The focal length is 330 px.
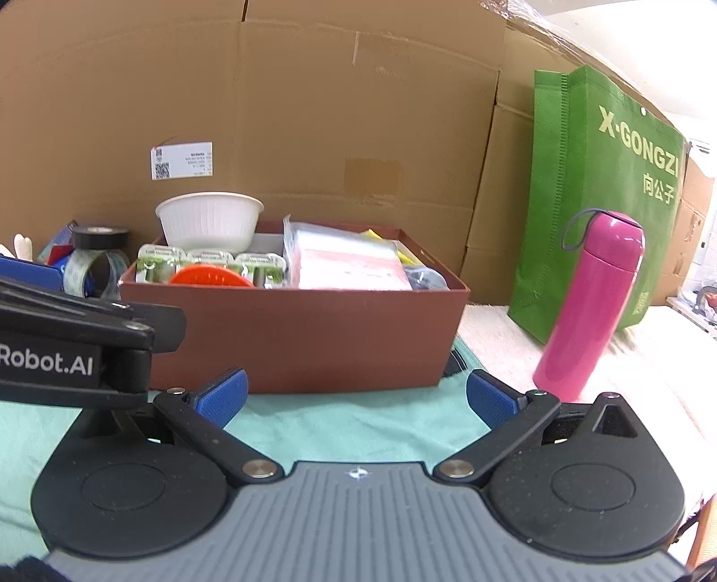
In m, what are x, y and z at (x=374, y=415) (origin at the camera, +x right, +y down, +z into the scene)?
(0.009, 0.094, 0.266)

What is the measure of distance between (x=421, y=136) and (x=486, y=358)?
10.86 inches

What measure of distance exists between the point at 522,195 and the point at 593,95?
0.637ft

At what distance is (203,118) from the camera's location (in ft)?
0.971

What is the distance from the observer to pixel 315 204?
0.363m

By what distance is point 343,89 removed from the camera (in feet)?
1.003

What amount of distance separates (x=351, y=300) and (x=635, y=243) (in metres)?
0.256

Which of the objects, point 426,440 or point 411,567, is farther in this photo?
point 426,440

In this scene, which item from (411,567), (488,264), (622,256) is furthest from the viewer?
(488,264)

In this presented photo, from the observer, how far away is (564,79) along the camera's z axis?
0.936 ft

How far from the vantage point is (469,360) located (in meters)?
0.348

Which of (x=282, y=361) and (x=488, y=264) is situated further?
(x=488, y=264)

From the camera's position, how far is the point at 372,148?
34.9cm

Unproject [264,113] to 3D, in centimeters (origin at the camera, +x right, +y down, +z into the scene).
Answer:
(-10.4, -19.8, 29.8)

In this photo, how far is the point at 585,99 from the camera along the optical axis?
268 millimetres

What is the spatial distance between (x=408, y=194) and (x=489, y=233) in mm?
143

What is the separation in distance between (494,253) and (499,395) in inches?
16.12

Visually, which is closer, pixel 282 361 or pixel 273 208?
pixel 282 361

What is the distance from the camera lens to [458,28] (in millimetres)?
293

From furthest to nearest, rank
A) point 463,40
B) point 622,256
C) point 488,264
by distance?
1. point 488,264
2. point 463,40
3. point 622,256

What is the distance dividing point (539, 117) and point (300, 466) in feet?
1.509

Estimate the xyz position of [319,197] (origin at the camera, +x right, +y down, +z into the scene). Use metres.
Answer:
(-0.050, -0.118, 0.361)

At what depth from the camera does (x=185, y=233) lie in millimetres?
282
